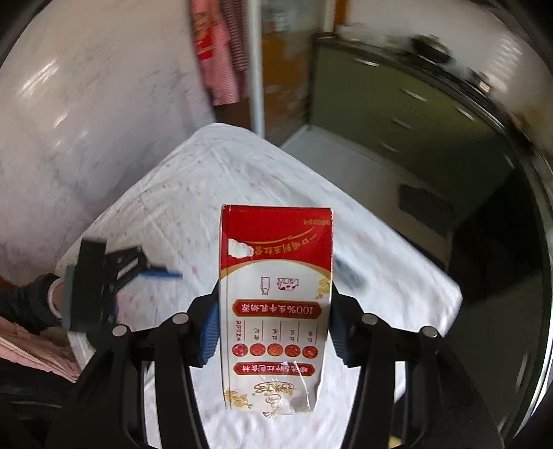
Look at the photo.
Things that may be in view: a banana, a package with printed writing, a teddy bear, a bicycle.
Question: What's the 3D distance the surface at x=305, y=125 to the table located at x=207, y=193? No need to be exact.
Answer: Around 139 cm

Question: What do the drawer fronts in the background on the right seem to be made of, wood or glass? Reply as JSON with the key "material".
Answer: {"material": "wood"}

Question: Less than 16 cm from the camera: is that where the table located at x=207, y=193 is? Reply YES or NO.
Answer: NO

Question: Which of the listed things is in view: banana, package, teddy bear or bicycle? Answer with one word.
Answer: Package

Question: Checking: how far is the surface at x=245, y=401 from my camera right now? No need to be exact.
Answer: Around 8 cm

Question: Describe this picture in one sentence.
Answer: A black gripper holds a red and white package with Chinese writing above a white table, with a blurry kitchen area in the background.

